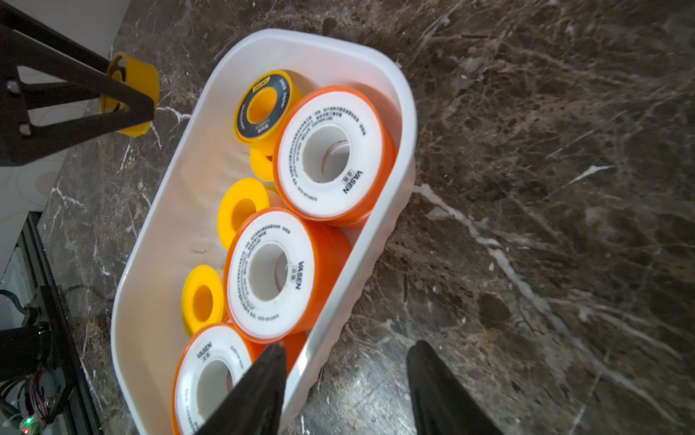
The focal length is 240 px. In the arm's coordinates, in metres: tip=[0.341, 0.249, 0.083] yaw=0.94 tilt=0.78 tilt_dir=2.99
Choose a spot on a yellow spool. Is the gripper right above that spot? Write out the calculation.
Yellow spool: at (247, 198)
Going straight down, the gripper lands at: (393, 322)
Error right in the picture ~ -0.109 m
Error up in the picture ~ 0.084 m
Picture right, in the arm's axes = (cos(yaw), sin(yaw)) = (cos(0.94), sin(0.94)) = (0.590, 0.808)
Picture up, in the arm's axes = (-sin(yaw), cos(yaw)) = (-0.808, 0.590)
Move = error right * picture right + error up * picture up = -0.109 * (0.590, 0.808) + 0.084 * (-0.808, 0.590) = (-0.132, -0.039) m
New position = tip + move = (0.341, 0.249) + (-0.132, -0.039) = (0.209, 0.210) m
Distance to move = sqrt((-0.132)**2 + (-0.039)**2) = 0.138 m
Lined up (within 0.02 m)? 0.138 >= 0.02, so no
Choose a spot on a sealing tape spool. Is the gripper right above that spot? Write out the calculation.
Sealing tape spool: at (288, 254)
Going straight down, the gripper lands at: (393, 322)
Error right in the picture ~ -0.046 m
Error up in the picture ~ 0.039 m
Picture right, in the arm's axes = (cos(yaw), sin(yaw)) = (cos(0.94), sin(0.94)) = (0.590, 0.808)
Picture up, in the arm's axes = (-sin(yaw), cos(yaw)) = (-0.808, 0.590)
Move = error right * picture right + error up * picture up = -0.046 * (0.590, 0.808) + 0.039 * (-0.808, 0.590) = (-0.059, -0.014) m
New position = tip + move = (0.341, 0.249) + (-0.059, -0.014) = (0.282, 0.235) m
Distance to move = sqrt((-0.059)**2 + (-0.014)**2) = 0.061 m
Lined up (within 0.02 m)? 0.061 >= 0.02, so no
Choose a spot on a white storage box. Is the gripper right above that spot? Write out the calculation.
White storage box: at (177, 243)
Going straight down, the gripper lands at: (393, 322)
Error right in the picture ~ -0.170 m
Error up in the picture ~ 0.050 m
Picture right, in the arm's axes = (cos(yaw), sin(yaw)) = (cos(0.94), sin(0.94)) = (0.590, 0.808)
Picture up, in the arm's axes = (-sin(yaw), cos(yaw)) = (-0.808, 0.590)
Move = error right * picture right + error up * picture up = -0.170 * (0.590, 0.808) + 0.050 * (-0.808, 0.590) = (-0.141, -0.108) m
New position = tip + move = (0.341, 0.249) + (-0.141, -0.108) = (0.200, 0.141) m
Distance to move = sqrt((-0.141)**2 + (-0.108)**2) = 0.178 m
Lined up (within 0.02 m)? 0.178 >= 0.02, so no
